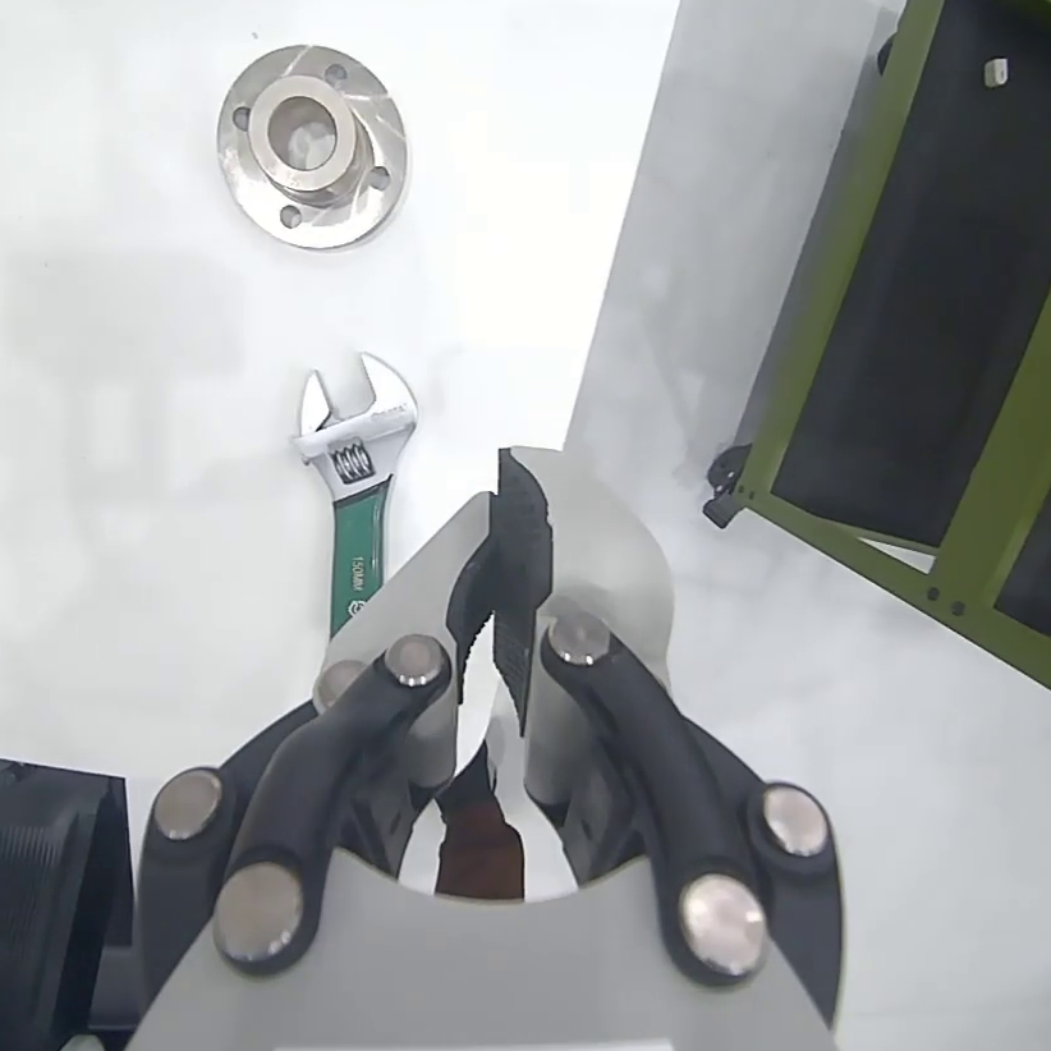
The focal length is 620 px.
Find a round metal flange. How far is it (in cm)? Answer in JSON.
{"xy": [308, 133], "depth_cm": 17.3}
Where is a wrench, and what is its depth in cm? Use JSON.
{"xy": [354, 451], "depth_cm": 21.1}
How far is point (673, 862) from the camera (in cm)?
6.0
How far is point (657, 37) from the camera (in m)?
0.188
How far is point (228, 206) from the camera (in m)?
0.191
